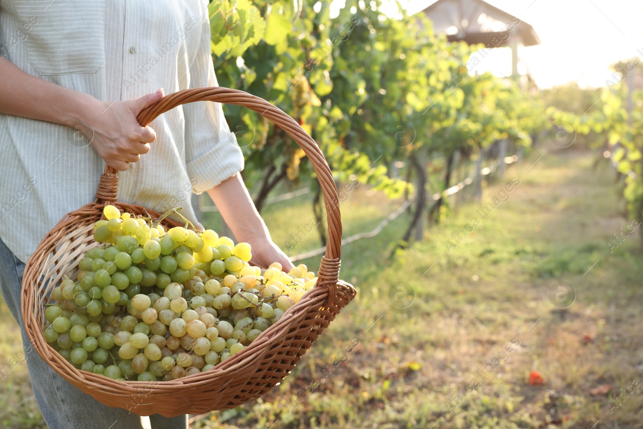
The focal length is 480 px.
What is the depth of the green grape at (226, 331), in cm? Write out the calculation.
Edges: (225, 320), (225, 339)
Actual size: about 3.8 cm
Apparent size = 339 - 320 = 19 px
Distance from the camera = focal length * actual size / apparent size = 480 * 3.8 / 19 = 96.0 cm
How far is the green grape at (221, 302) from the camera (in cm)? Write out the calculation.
Edges: (212, 301), (231, 301)
Actual size: about 3.9 cm
Apparent size = 231 - 212 = 19 px
Distance from the camera = focal length * actual size / apparent size = 480 * 3.9 / 19 = 98.5 cm
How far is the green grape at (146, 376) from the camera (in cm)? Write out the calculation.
Edges: (137, 379), (156, 379)
Actual size: about 3.6 cm
Apparent size = 156 - 137 = 19 px
Distance from the camera = focal length * actual size / apparent size = 480 * 3.6 / 19 = 90.9 cm
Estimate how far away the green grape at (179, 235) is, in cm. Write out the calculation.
Edges: (169, 232), (188, 232)
Actual size: about 4.1 cm
Apparent size = 188 - 169 = 19 px
Distance from the camera = focal length * actual size / apparent size = 480 * 4.1 / 19 = 103.6 cm
